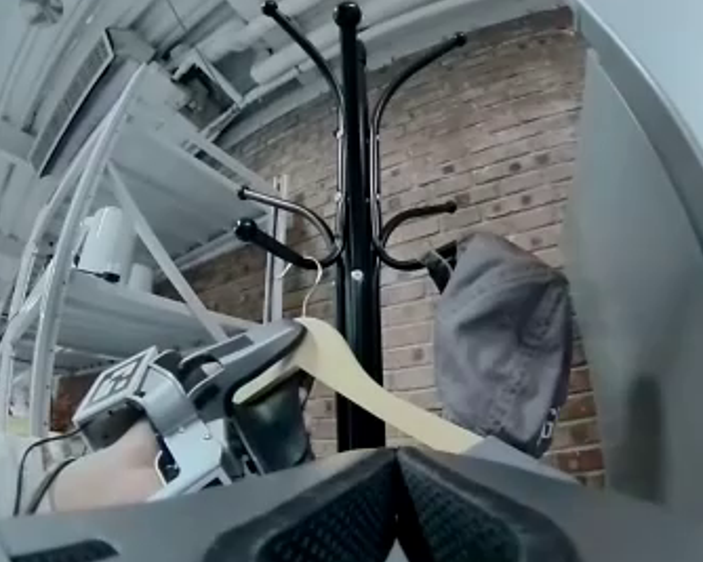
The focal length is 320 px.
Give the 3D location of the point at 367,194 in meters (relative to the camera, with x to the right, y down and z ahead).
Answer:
(0.016, -0.095, 0.343)

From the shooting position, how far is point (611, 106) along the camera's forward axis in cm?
21.8

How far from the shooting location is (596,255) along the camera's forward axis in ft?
1.222

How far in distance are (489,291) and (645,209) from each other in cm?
16.7

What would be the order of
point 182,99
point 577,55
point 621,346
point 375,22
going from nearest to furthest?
point 621,346
point 577,55
point 375,22
point 182,99

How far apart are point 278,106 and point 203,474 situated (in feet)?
5.613

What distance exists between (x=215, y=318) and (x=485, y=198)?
0.790 metres

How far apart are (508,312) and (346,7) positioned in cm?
26.4

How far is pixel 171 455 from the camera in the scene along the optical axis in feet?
0.553

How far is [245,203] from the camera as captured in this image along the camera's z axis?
3.529 feet

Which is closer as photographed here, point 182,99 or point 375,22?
point 375,22

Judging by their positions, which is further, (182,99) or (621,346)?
(182,99)

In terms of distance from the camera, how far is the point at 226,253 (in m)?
1.345

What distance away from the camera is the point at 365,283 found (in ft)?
1.095

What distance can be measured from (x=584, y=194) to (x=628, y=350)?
0.226 m

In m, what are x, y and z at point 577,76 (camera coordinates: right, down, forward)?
(0.691, -0.664, 0.762)

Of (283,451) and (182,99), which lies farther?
(182,99)

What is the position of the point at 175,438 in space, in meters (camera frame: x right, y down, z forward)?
(-0.109, 0.094, 0.173)

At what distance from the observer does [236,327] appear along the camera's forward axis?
2.865 ft

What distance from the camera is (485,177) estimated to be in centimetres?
83.5

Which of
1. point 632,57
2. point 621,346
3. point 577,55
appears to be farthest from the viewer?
point 577,55

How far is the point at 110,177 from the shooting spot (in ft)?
2.024

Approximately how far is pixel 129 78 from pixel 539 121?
1.773 m
